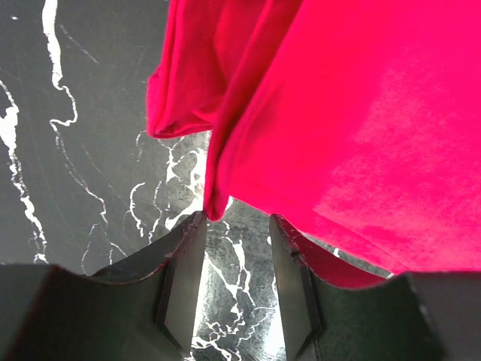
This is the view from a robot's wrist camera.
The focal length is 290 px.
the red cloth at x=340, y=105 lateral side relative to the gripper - Right.
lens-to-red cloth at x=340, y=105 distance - 13.2 centimetres.
